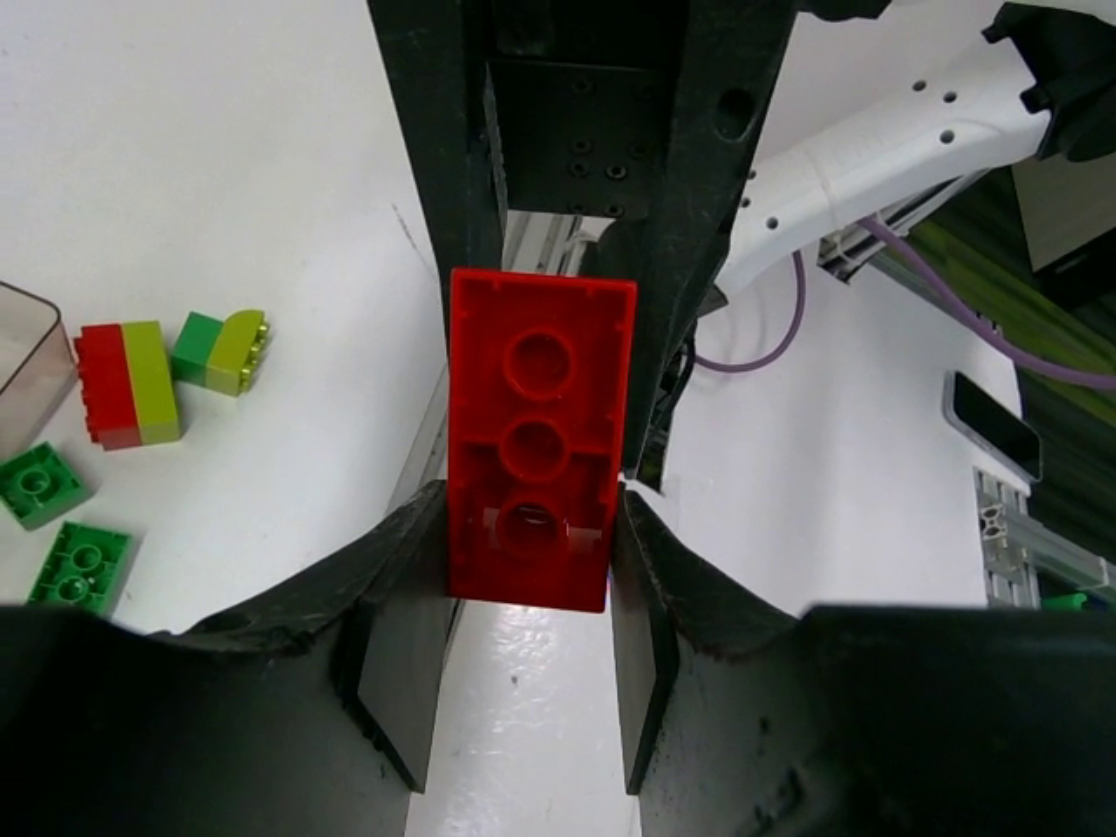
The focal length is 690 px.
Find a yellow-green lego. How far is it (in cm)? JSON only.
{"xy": [149, 370], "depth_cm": 37.7}
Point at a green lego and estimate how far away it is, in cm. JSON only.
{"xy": [40, 489], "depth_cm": 34.2}
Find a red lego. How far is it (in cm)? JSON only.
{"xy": [541, 344], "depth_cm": 12.1}
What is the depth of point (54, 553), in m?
0.336
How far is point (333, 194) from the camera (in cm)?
51.4
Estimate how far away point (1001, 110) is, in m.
0.363
